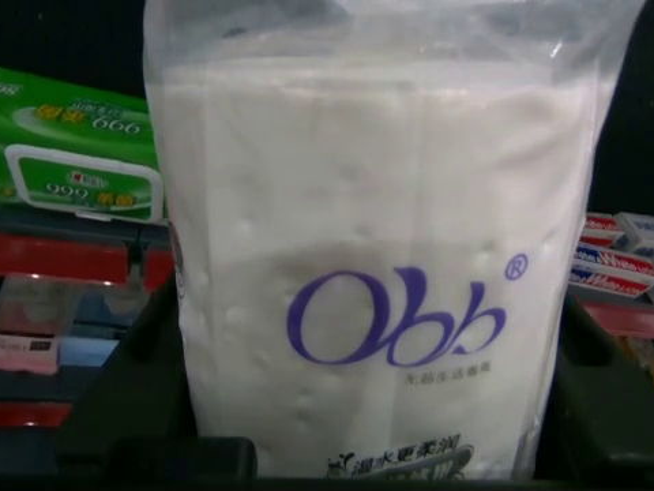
Q1. I need the depth offset of the surface at 608,253 relative to the surface at 55,273, please. Round it. Don't use digits.
A1. Eighteen centimetres

Q2. Work out how far the surface at 70,68 is from the camera's viewpoint. Round it. Don't use digits.
A2. Fifty-four centimetres

Q3. Now find how far the surface at 76,317 is from the surface at 63,364. Round it. Don't use digits.
A3. Eight centimetres

Q4. The surface at 7,298 is how far from the camera? Round it. Don't use digits.
A4. Sixty-nine centimetres

Q5. Has the surface at 63,364 got more than 90 centimetres of space between it and the camera? Answer yes or no.
A5. No

Q6. the depth at the surface at 76,317? Round it. Don't use digits.
A6. Seventy-one centimetres

Q7. i need the depth for the surface at 630,138
Round it. Don't use digits.
A7. Sixty-seven centimetres

